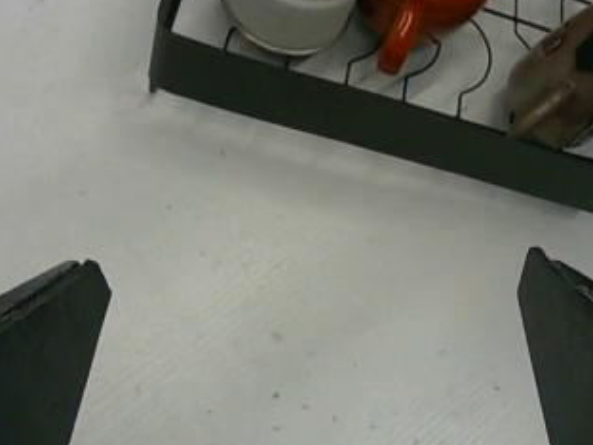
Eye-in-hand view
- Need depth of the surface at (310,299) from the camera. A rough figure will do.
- 0.40 meters, roughly.
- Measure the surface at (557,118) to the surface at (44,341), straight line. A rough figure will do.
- Roughly 0.35 meters in a straight line.
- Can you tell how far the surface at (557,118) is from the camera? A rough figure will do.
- The camera is 0.41 meters from the surface at (557,118).
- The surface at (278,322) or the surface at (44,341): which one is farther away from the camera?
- Probably the surface at (278,322).
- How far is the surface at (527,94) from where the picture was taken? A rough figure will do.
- Close to 0.42 meters.
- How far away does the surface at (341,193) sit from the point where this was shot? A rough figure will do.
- Depth: 0.42 meters.
